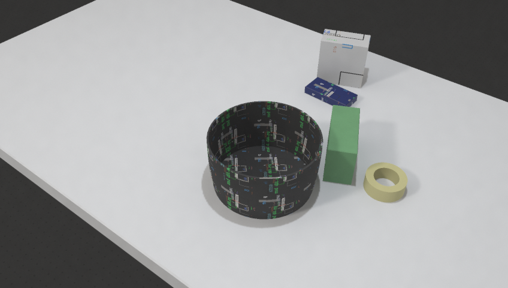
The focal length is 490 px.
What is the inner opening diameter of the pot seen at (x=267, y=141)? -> 13.4cm
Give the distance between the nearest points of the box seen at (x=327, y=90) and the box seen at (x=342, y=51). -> 0.4cm
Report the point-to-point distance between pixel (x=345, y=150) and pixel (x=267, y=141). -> 12.3cm
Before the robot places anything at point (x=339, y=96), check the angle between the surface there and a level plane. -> 0°
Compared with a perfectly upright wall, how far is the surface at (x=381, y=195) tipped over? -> 0°
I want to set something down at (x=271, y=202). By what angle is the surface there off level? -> 87°
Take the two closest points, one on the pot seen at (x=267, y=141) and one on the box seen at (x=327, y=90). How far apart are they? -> 12.2cm
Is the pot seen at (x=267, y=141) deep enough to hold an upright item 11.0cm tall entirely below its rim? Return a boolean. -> false
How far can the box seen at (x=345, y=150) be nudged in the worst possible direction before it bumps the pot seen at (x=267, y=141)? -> 0.8cm
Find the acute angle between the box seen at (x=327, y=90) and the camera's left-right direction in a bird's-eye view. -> 39°
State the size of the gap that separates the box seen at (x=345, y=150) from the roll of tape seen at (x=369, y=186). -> 1.5cm
